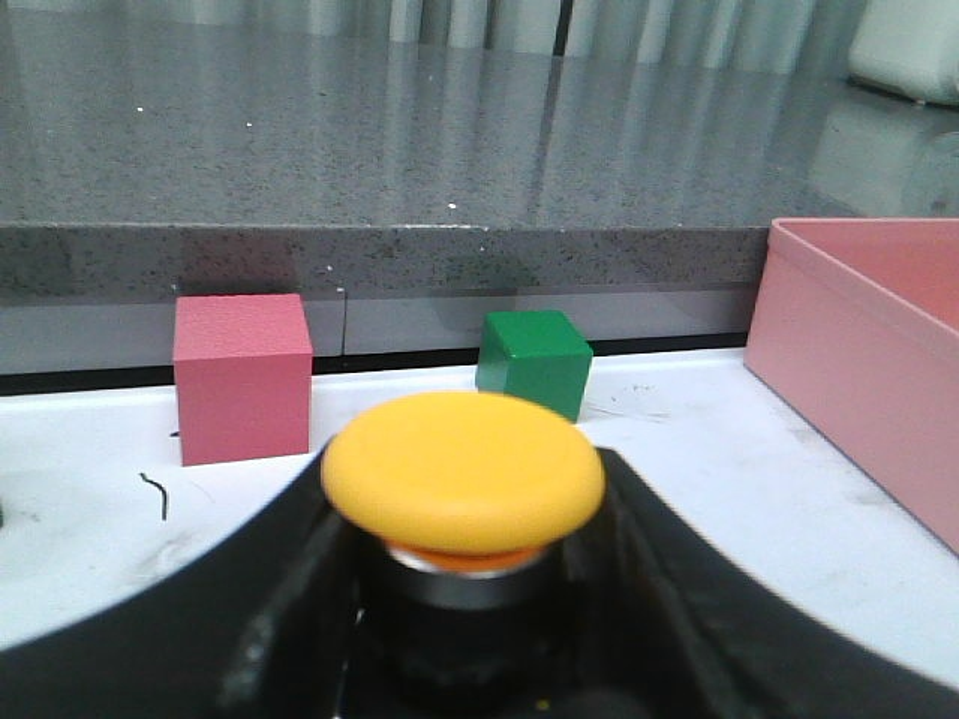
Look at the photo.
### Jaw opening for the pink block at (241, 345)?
5.8cm

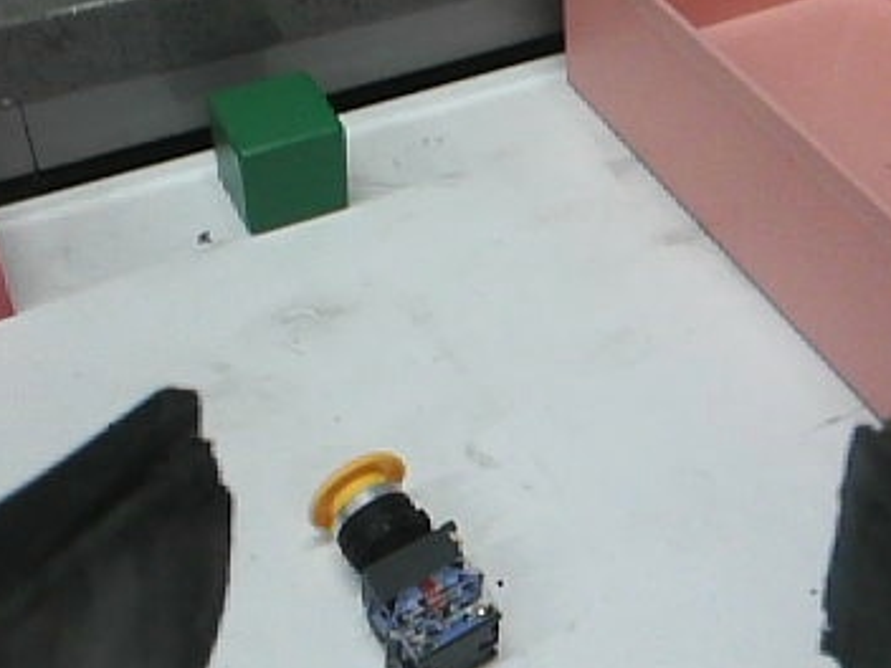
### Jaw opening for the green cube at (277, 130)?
5.8cm

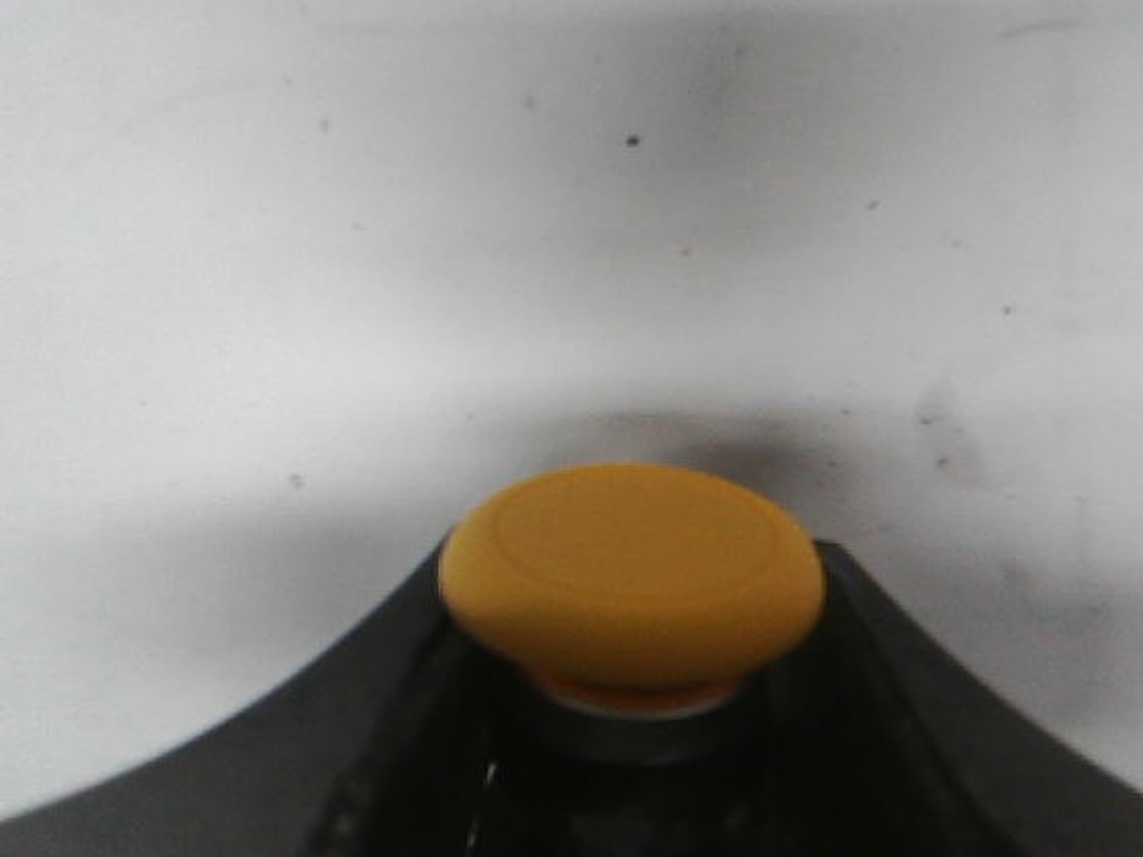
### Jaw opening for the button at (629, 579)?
3.9cm

